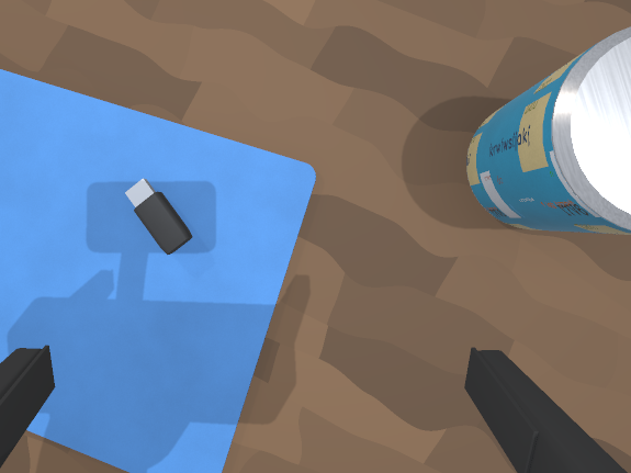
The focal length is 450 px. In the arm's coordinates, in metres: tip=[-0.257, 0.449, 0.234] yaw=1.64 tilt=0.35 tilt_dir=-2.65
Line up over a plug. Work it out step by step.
Plug: at (158, 216)
Where the gripper would land: (304, 280)
Error right in the picture ≈ -0.088 m
Error up in the picture ≈ 0.037 m
Picture right, in the arm's axes = (cos(yaw), sin(yaw)) = (cos(1.64), sin(1.64)) = (-0.069, 0.998)
Picture up, in the arm's axes = (-sin(yaw), cos(yaw)) = (-0.998, -0.069)
Move = error right × picture right + error up × picture up = -0.088 × (-0.069, 0.998) + 0.037 × (-0.998, -0.069) = (-0.031, -0.090) m
Target = tip + move = (-0.257, 0.449) + (-0.031, -0.090) = (-0.288, 0.359) m
Length of the move = √((-0.031)² + (-0.090)²) = 0.095 m
Lined up to begin with (within 0.02 m)? 0.095 ≥ 0.02, so no
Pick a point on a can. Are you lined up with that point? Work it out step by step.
Can: at (563, 147)
Where the gripper would land: (304, 280)
Error right in the picture ≈ 0.096 m
Error up in the picture ≈ 0.063 m
Picture right, in the arm's axes = (cos(yaw), sin(yaw)) = (cos(1.64), sin(1.64)) = (-0.069, 0.998)
Picture up, in the arm's axes = (-sin(yaw), cos(yaw)) = (-0.998, -0.069)
Move = error right × picture right + error up × picture up = 0.096 × (-0.069, 0.998) + 0.063 × (-0.998, -0.069) = (-0.069, 0.091) m
Target = tip + move = (-0.257, 0.449) + (-0.069, 0.091) = (-0.326, 0.540) m
Length of the move = √((-0.069)² + 0.091²) = 0.114 m
Lined up (within 0.02 m)? 0.114 ≥ 0.02, so no
